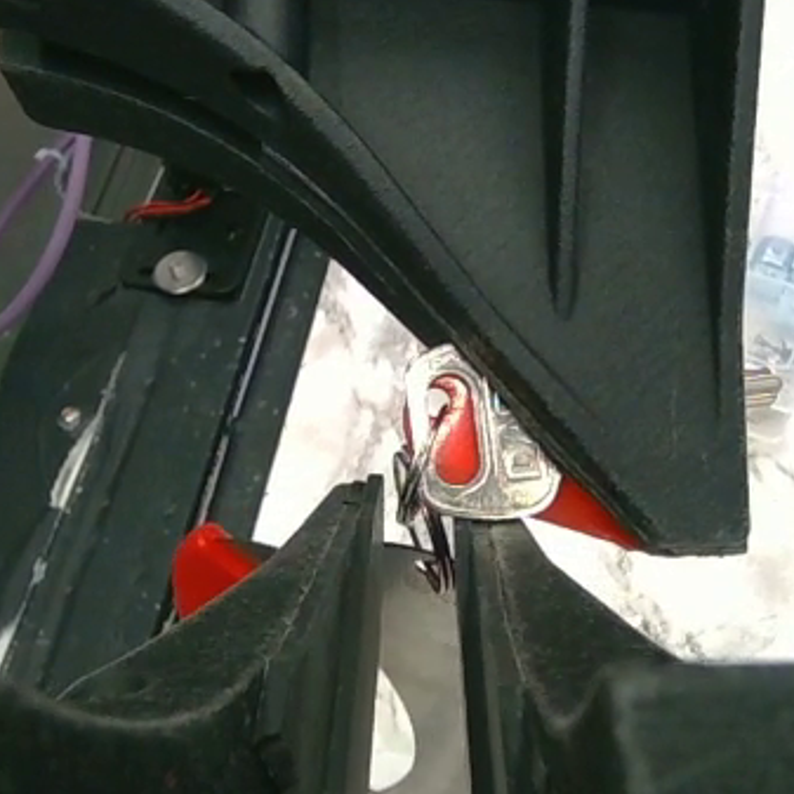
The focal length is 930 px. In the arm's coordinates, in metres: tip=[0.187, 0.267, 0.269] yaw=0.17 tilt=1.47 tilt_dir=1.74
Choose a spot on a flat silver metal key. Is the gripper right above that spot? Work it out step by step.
Flat silver metal key: at (479, 462)
Going straight down, the gripper lands at: (421, 507)
Offset right in the image: about 0.009 m
Offset up in the image: about -0.008 m, after correcting for the viewing angle (in raw pixels, the point is above the landing spot)
Image right, in the arm's axes = (cos(yaw), sin(yaw)) = (cos(0.17), sin(0.17)) = (0.986, 0.169)
Image up, in the arm's axes = (-sin(yaw), cos(yaw)) = (-0.169, 0.986)
Move = offset right * image right + offset up * image up = 0.009 * (0.986, 0.169) + (-0.008) * (-0.169, 0.986) = (0.010, -0.006) m
Goal = tip + move = (0.187, 0.267) + (0.010, -0.006) = (0.197, 0.261) m
Length of the move = sqrt(0.010^2 + (-0.006)^2) = 0.012 m
Lined up (within 0.02 m)? 0.012 < 0.02, so yes
